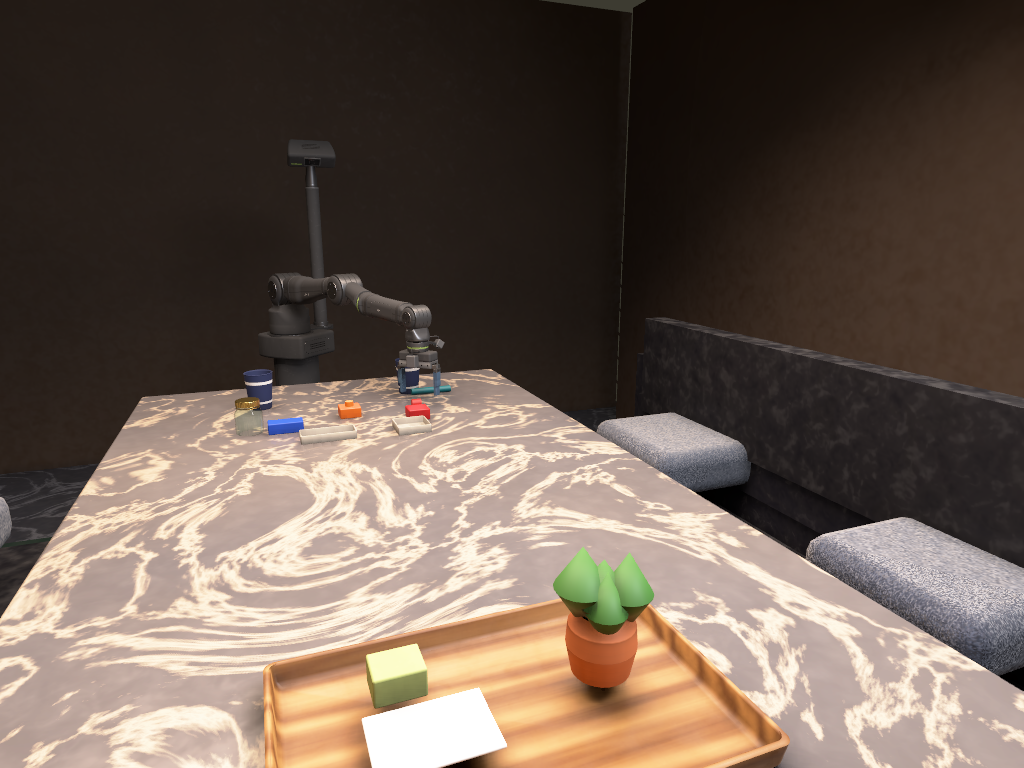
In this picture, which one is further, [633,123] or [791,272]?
[633,123]

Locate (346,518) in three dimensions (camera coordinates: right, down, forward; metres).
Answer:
(-0.313, 0.255, 1.226)

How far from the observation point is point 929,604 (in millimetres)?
1239

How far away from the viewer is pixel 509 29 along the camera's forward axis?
12.436 ft

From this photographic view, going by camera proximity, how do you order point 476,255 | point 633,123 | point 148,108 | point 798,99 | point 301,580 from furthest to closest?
point 476,255 > point 633,123 > point 148,108 > point 798,99 > point 301,580

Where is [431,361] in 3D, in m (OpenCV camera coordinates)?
(-0.241, -0.067, 1.937)

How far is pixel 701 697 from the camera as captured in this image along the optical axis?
0.751 meters

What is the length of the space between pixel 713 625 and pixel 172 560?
86.0 cm

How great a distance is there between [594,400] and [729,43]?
2360mm

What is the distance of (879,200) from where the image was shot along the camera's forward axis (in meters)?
2.315

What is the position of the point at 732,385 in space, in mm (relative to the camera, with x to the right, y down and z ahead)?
(728, 5, 2138)

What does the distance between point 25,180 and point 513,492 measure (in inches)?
125.43

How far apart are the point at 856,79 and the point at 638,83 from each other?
151.9 centimetres

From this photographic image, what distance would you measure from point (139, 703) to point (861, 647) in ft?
2.951

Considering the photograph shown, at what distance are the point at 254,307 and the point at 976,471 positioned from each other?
3362 millimetres

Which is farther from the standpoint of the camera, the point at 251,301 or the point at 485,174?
the point at 485,174

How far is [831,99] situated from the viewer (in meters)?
2.468

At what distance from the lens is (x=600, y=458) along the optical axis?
5.067 ft

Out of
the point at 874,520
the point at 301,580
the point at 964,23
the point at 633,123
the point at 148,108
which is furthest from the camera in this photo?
the point at 633,123

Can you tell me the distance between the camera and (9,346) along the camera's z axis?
3250 millimetres

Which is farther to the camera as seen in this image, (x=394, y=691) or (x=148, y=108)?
(x=148, y=108)

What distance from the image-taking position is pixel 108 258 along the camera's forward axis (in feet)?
10.890

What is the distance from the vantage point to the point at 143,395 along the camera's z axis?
351.9cm
